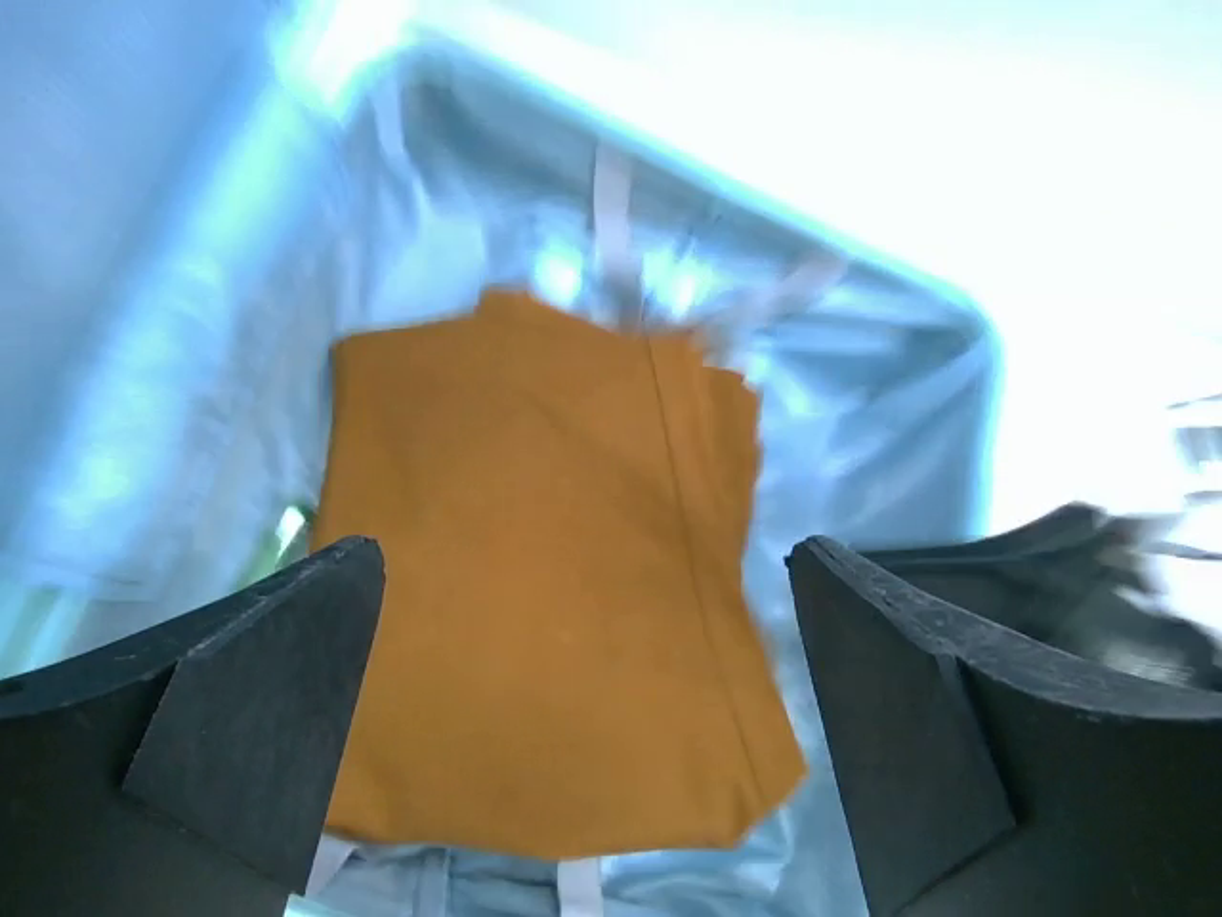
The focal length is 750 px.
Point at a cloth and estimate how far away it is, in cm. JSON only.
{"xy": [547, 612], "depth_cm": 39.3}
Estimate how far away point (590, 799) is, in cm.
37.1
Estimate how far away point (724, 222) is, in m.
0.46
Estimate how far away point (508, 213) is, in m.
0.49
